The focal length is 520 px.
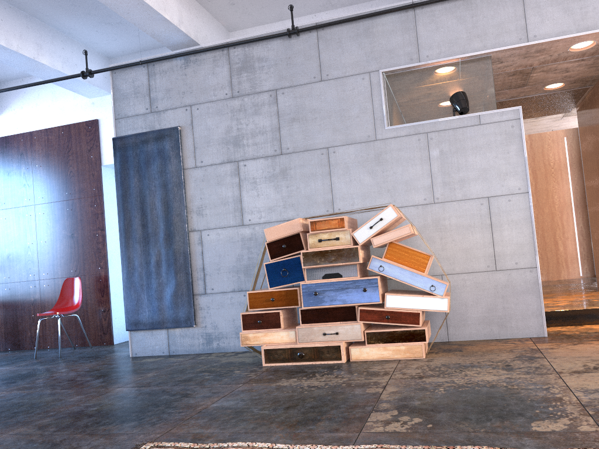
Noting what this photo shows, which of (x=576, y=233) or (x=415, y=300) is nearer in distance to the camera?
(x=415, y=300)

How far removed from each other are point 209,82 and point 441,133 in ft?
8.46

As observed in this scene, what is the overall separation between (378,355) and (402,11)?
334 centimetres

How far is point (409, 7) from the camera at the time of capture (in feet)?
16.5

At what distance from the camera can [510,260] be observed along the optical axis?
4821 mm

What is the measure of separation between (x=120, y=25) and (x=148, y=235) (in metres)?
2.68

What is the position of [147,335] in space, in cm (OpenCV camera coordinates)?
(-194, 112, 580)

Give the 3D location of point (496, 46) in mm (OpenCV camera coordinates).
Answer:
(1653, -1794, 4904)

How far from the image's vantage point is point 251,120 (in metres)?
5.53

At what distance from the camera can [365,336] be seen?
4.41m

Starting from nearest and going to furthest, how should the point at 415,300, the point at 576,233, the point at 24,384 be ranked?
the point at 415,300 < the point at 24,384 < the point at 576,233

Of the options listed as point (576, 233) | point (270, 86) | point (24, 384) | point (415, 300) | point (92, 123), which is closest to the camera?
point (415, 300)

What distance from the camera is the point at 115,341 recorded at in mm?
7157

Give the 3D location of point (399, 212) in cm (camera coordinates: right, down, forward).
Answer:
(68, -20, 455)

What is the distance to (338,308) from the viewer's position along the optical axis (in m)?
4.52

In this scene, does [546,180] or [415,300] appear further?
[546,180]

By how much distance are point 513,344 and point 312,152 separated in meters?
2.67

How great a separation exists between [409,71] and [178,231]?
9.75ft

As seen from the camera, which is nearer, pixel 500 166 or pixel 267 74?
pixel 500 166

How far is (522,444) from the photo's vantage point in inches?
88.1

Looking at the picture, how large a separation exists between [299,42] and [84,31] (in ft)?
9.57

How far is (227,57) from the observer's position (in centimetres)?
563

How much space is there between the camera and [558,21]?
15.6 feet
